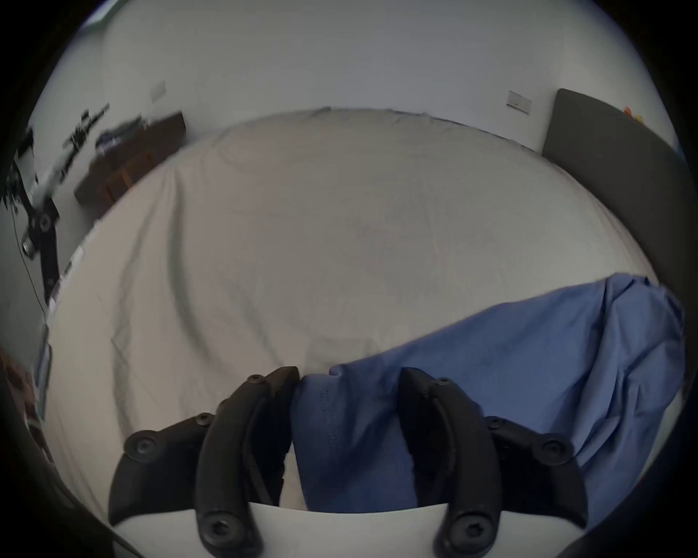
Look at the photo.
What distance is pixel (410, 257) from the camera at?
About 165 millimetres.
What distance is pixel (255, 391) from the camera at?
About 78 millimetres.
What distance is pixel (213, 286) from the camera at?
About 147 millimetres.
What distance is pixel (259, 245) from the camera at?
About 174 millimetres.
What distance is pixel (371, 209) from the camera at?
About 206 millimetres.
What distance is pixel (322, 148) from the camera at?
About 337 millimetres.
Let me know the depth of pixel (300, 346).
121 millimetres, roughly.
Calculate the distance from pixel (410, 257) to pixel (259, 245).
About 132 millimetres apart.
